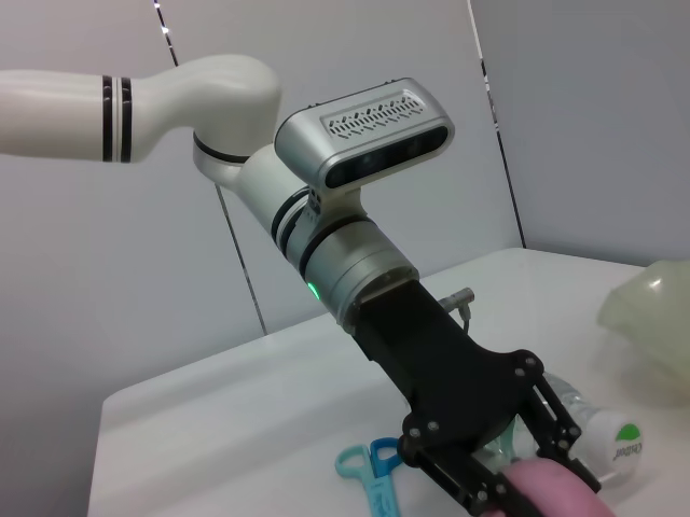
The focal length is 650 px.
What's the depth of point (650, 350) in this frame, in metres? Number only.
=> 0.456
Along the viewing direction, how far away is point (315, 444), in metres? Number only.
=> 0.529
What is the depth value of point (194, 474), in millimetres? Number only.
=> 538
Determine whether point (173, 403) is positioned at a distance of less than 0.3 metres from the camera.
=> no
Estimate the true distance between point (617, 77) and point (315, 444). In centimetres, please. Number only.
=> 49.0
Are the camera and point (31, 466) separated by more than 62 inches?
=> no
